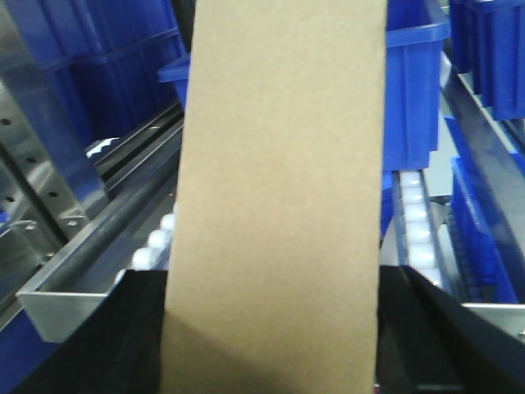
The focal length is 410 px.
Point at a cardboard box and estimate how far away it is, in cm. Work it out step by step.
Location: (279, 189)
Edges: (178, 193), (380, 200)
Apparent size = sqrt((380 - 178)**2 + (200 - 193)**2) = 202 px
Actual size ~ 4.5 cm
Distance from the camera = focal length * actual size / apparent size = 410 * 4.5 / 202 = 9.1 cm
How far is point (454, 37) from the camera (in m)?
0.69
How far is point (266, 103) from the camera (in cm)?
8.8
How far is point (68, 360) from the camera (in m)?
0.07
